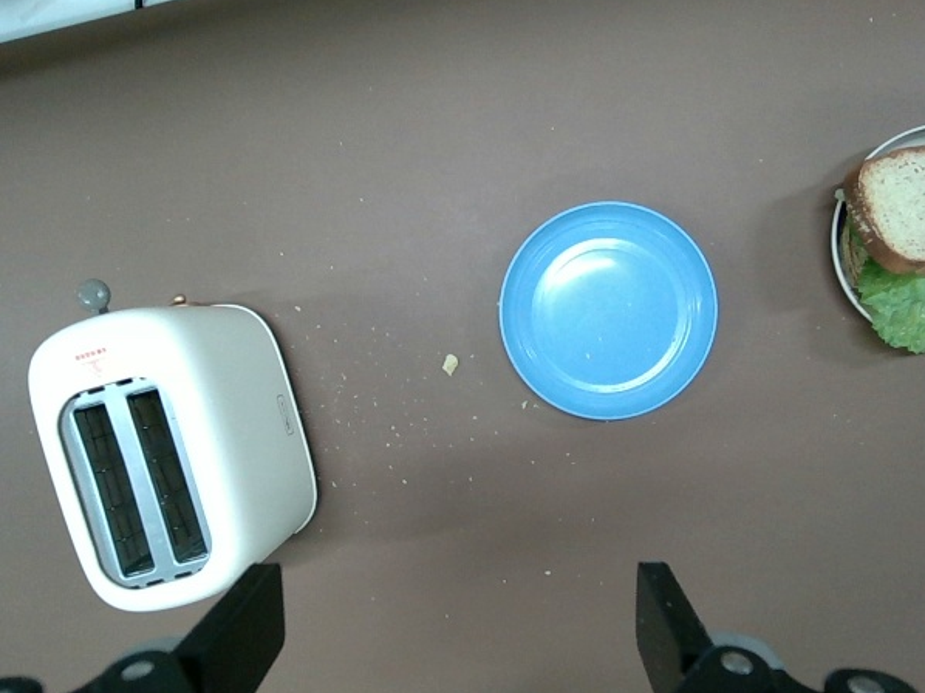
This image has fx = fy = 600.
> What's the straight-line gap from fingertip to the blue plate @ (610, 302)? Measure in centimetres.
42.7 cm
> What's the straight-line gap from fingertip to the toaster @ (170, 426)? Measure in centimetres.
34.6 cm
